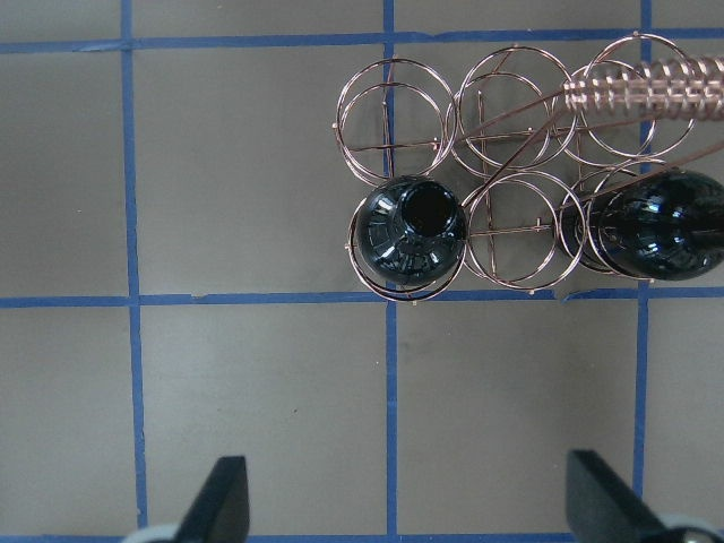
The camera's distance to the spot at column 619, row 311 comes out to 49.6 centimeters.
The direct distance between the spot at column 619, row 311 and the spot at column 130, row 27 works out to 52.9 centimeters.
The estimated distance from the spot at column 396, row 141 to the spot at column 388, row 121 is 2.0 centimeters.
The distance between the lens and the spot at column 388, row 121 is 48.7 centimeters.
The camera sees the spot at column 267, row 398 at a depth of 50.5 centimeters.
The z-distance from the camera to the spot at column 311, row 246 is 49.5 centimeters.
distance from the spot at column 267, row 398 to the spot at column 311, row 246 is roughly 15.4 centimeters
